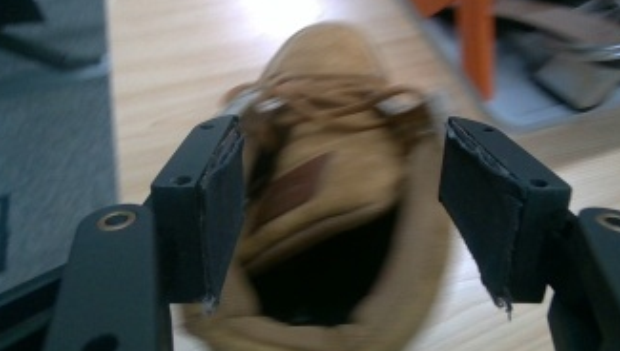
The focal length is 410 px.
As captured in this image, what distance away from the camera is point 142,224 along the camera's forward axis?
0.072m

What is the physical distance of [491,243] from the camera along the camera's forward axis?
0.086 m

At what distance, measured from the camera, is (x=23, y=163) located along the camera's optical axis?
102.4cm

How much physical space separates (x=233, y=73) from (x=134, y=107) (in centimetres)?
8.5

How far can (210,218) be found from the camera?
0.269ft

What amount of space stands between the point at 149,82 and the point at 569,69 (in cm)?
33.4

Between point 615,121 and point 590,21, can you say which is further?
point 615,121

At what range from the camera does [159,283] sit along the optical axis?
62 mm

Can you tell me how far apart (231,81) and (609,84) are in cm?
29.5

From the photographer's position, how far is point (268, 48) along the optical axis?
368 mm

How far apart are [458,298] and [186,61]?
0.283 m

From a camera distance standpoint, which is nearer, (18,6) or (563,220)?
(563,220)

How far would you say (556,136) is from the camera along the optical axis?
1.060ft

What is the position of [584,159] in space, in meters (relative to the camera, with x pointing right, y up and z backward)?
(0.211, 0.012, -0.312)

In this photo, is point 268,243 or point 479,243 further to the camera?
point 268,243

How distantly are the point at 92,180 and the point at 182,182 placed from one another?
1050 millimetres

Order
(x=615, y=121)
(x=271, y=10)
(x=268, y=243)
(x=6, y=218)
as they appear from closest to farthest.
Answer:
(x=268, y=243), (x=615, y=121), (x=271, y=10), (x=6, y=218)

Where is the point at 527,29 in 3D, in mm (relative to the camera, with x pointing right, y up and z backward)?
(187, 125, -344)

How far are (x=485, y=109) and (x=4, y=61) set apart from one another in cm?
139.1

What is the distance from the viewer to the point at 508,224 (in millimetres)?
79

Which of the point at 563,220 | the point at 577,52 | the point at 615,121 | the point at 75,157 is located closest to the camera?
the point at 563,220

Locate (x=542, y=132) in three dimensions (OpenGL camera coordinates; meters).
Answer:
(0.186, 0.034, -0.325)

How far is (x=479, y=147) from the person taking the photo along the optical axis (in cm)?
9.2
